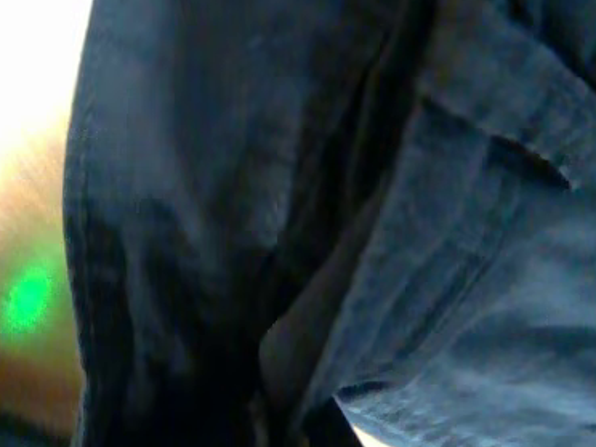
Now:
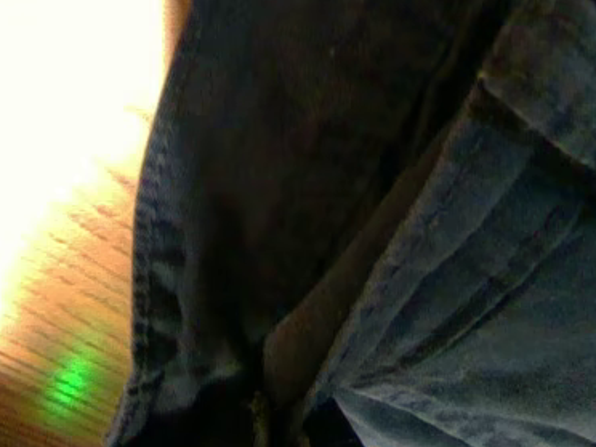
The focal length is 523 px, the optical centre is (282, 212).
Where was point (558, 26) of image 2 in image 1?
moved
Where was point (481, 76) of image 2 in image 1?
moved
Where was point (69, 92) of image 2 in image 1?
out of view
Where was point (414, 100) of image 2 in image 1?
moved
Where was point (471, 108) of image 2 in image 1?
moved
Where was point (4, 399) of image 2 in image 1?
out of view
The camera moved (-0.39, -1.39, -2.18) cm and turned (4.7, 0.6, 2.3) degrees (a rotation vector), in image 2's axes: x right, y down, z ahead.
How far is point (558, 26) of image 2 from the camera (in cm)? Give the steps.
Same point in image 1: it moved, so can't triangulate
Depth ≈ 8.4 cm
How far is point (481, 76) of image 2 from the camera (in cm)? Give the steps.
Same point in image 1: it moved, so can't triangulate
Depth ≈ 8.8 cm
